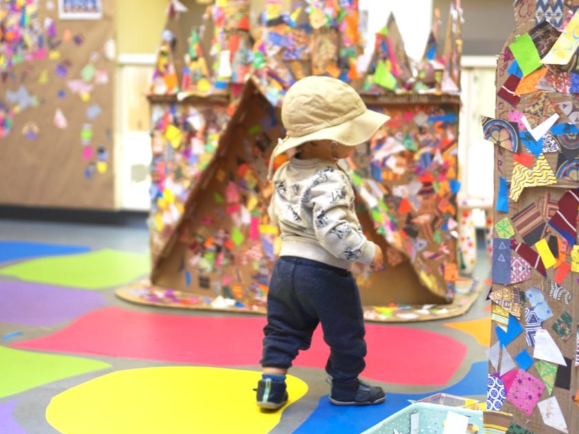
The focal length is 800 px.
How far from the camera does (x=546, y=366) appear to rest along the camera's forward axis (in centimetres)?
186

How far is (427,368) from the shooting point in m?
2.94

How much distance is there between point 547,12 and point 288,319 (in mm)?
1260

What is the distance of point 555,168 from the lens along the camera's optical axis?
1814mm

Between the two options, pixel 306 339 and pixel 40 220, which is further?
pixel 40 220

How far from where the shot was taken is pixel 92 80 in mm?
6249

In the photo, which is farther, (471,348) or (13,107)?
(13,107)

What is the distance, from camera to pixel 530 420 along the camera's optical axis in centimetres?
188

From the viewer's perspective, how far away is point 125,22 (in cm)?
626

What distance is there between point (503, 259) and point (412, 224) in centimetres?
182

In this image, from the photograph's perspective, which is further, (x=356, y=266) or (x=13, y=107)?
(x=13, y=107)

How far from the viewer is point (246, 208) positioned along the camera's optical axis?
154 inches

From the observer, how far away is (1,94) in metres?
6.61

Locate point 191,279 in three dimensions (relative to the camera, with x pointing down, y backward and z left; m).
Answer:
(0.32, -4.08, 0.50)

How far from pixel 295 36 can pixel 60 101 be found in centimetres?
325

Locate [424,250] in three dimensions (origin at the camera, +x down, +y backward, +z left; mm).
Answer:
(160, -3741, -636)

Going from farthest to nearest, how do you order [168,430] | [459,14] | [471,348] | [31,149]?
[31,149], [459,14], [471,348], [168,430]

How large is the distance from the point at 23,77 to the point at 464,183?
3629mm

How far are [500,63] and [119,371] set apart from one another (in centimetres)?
176

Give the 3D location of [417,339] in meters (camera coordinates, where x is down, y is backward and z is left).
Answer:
(0.51, -3.31, -0.53)

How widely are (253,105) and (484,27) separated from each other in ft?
9.12

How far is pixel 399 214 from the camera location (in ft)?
12.2

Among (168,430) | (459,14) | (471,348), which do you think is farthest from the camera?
(459,14)
